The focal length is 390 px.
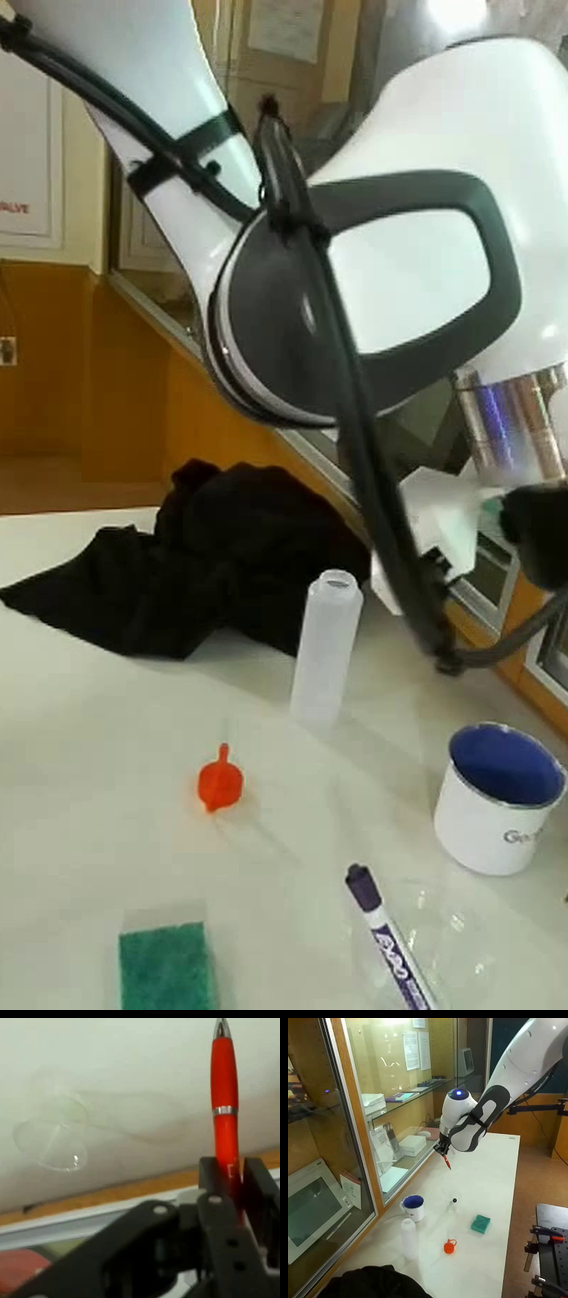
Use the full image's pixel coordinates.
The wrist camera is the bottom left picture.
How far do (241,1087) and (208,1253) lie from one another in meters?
0.371

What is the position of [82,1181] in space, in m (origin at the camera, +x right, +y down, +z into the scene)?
(-0.095, 0.039, 0.654)

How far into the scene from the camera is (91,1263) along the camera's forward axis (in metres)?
0.098

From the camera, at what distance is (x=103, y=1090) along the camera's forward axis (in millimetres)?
489

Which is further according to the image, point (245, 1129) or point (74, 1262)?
point (245, 1129)

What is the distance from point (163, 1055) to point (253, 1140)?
16.6 cm

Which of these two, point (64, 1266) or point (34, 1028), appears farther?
point (34, 1028)

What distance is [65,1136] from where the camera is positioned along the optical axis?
1.887 feet

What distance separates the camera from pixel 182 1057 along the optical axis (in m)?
0.426

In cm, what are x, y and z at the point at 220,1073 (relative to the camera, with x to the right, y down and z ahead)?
(3.5, -3.7, 16.6)

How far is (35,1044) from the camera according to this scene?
457mm

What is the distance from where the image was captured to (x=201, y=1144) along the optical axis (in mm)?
524

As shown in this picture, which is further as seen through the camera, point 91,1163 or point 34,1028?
point 91,1163

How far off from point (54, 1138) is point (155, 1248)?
48.9 centimetres

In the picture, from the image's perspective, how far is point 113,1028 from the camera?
1.369 ft

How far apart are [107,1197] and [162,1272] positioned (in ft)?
1.341

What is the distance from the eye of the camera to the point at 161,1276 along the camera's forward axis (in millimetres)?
124

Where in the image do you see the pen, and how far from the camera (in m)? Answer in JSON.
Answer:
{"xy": [224, 1082], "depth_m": 0.164}
